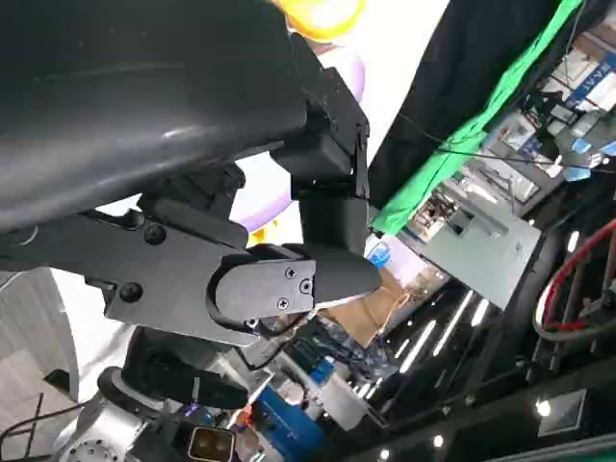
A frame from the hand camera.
[request] Nearer to camera: the spot at pixel (76, 315), or the spot at pixel (589, 380)? Answer in a sentence.
[reply] Of the spot at pixel (76, 315) and the spot at pixel (589, 380), the lower depth value goes to the spot at pixel (76, 315).
[request] Nearer to camera: the spot at pixel (387, 290), or the spot at pixel (462, 423)? Answer in a sentence.
[reply] Of the spot at pixel (387, 290) and the spot at pixel (462, 423), the lower depth value goes to the spot at pixel (387, 290).
[request] Nearer to camera: the spot at pixel (381, 120), or the spot at pixel (411, 394)? Answer in a sentence.
[reply] Of the spot at pixel (381, 120) and the spot at pixel (411, 394), the lower depth value goes to the spot at pixel (381, 120).
[request] Tell me the distance from the camera to the spot at pixel (377, 423). (in feet) Round it. Answer in a sentence.
[reply] The range from the camera to the spot at pixel (377, 423) is 17 feet.
[request] Estimate the true distance between the spot at pixel (377, 423) and the spot at pixel (462, 423). (in feet) Round it. Answer in a sentence.
[reply] The direct distance between the spot at pixel (377, 423) and the spot at pixel (462, 423) works out to 6 feet.
[request] how far away is the spot at pixel (589, 380) from the spot at pixel (387, 290)
(in feet) Round it. Answer in a sentence.
[reply] The spot at pixel (589, 380) lies at a distance from the spot at pixel (387, 290) of about 8 feet.
[request] If you stretched a string from the spot at pixel (381, 120) straight to the spot at pixel (411, 394), how long would it be, in feet? Round it. Answer in a sentence.
[reply] The 3D distance between the spot at pixel (381, 120) and the spot at pixel (411, 394) comes to 18 feet.
